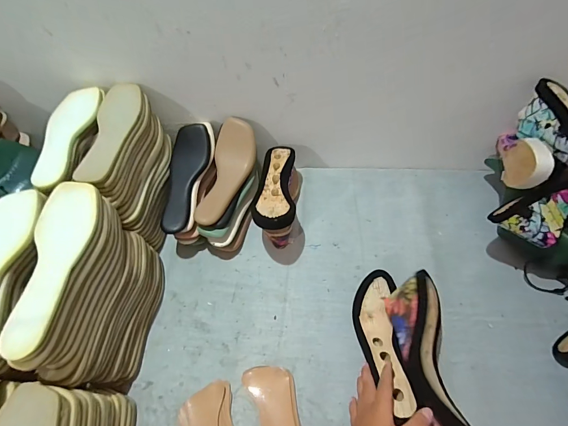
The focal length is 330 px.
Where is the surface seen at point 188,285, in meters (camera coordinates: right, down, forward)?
(-0.192, 0.146, 0.654)

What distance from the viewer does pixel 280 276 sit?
646 millimetres

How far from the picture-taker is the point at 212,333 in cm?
60.2

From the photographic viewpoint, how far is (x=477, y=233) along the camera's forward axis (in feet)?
2.18

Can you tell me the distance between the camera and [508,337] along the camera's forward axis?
552mm

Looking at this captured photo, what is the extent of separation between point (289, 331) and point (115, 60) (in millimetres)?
587

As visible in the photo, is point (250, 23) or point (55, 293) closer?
point (55, 293)

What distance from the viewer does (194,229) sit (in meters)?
0.64

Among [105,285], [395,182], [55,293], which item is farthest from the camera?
[395,182]

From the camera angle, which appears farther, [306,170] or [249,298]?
[306,170]

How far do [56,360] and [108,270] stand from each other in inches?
5.09

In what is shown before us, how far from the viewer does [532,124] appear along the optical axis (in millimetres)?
542

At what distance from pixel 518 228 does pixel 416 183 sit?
0.25 m

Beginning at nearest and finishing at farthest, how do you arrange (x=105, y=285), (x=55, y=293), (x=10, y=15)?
1. (x=55, y=293)
2. (x=105, y=285)
3. (x=10, y=15)

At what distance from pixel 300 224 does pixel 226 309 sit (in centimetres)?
23.5

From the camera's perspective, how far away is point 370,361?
0.50m

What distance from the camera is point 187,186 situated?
2.155 ft

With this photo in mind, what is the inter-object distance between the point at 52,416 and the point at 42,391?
3.8 cm

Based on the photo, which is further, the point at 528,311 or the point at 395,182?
the point at 395,182

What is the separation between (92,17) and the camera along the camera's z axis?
52.8 centimetres

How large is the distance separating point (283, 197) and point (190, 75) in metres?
0.29

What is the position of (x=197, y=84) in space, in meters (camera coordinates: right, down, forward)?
(-0.165, -0.246, 0.623)

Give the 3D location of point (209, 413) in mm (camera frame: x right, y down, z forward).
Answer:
(-117, 317, 515)
